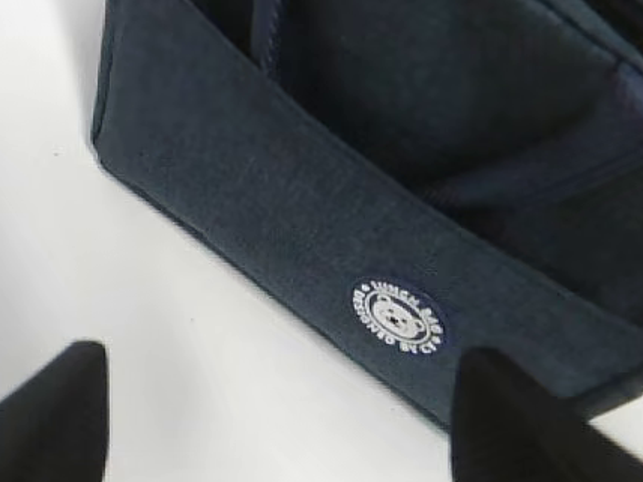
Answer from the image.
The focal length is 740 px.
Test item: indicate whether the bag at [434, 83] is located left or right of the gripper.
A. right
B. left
A
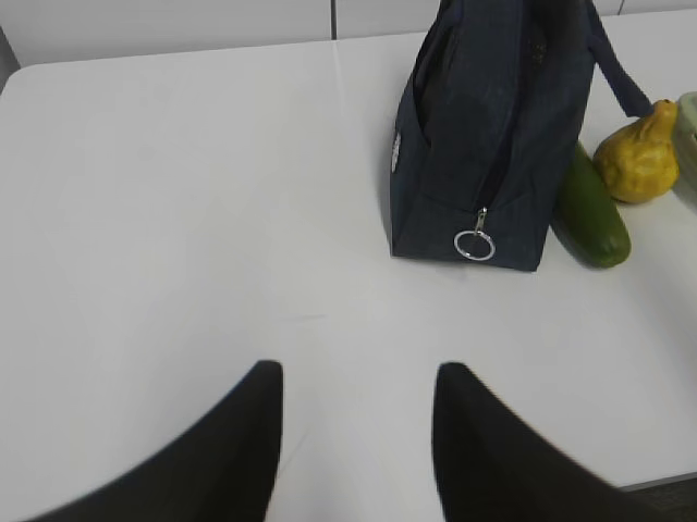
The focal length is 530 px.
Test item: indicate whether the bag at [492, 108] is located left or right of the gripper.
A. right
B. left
A
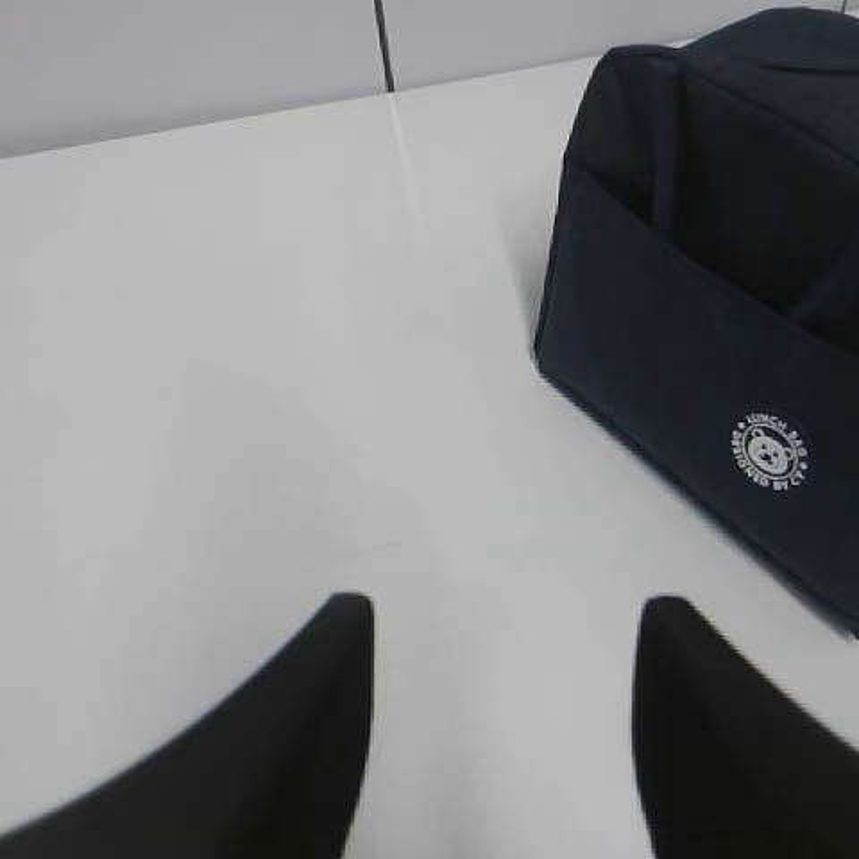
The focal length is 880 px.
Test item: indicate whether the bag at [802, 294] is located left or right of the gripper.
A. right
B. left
A
